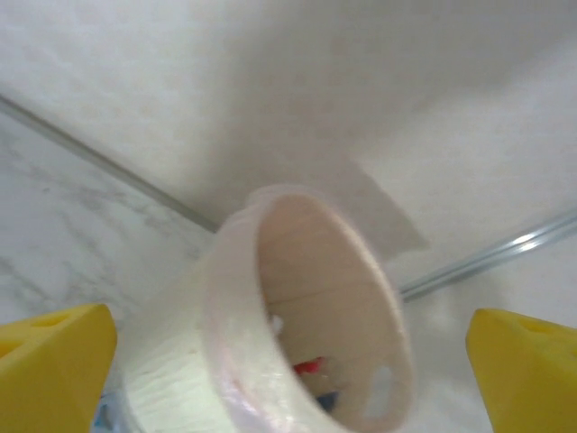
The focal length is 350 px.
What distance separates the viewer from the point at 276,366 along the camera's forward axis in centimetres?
25.7

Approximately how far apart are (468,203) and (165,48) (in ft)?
2.028

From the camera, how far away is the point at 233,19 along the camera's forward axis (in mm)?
457

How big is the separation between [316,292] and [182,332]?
0.238 m

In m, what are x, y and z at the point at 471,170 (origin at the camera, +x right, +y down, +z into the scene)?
(0.338, -0.083, 0.645)

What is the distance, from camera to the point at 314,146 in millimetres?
605

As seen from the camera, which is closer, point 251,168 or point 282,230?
point 282,230

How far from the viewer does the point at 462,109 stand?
0.551 meters

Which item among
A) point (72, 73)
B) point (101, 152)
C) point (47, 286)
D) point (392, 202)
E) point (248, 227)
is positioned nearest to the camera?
point (248, 227)

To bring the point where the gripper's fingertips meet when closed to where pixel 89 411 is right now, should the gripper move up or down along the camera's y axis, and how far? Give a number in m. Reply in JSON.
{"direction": "down", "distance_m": 0.019}

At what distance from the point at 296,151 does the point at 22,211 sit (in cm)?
41.0

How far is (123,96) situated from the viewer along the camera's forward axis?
53.5 cm

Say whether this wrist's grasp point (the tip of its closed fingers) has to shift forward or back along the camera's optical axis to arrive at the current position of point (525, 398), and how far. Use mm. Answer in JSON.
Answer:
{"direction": "back", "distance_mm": 22}

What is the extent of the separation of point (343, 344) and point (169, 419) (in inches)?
9.18

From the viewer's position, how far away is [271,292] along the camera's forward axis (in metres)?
0.556

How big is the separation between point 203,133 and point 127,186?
165 millimetres

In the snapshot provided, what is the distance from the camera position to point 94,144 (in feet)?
1.957

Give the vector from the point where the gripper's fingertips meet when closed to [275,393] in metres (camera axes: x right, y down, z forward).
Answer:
(-0.010, 0.101, 0.161)

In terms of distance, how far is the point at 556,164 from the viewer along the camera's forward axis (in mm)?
639

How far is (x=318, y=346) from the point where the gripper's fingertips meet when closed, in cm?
43.7

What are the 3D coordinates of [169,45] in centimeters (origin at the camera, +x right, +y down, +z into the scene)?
(-16.2, -23.2, 48.0)

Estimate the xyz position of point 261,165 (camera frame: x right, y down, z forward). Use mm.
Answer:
(-46, -89, 636)

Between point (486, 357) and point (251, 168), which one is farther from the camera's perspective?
point (251, 168)

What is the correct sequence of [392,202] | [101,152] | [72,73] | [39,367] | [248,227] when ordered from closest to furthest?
1. [39,367]
2. [248,227]
3. [72,73]
4. [101,152]
5. [392,202]

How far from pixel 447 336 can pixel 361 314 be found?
1.537ft

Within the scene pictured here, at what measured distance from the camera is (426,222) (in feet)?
2.483

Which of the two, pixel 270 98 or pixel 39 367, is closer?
pixel 39 367
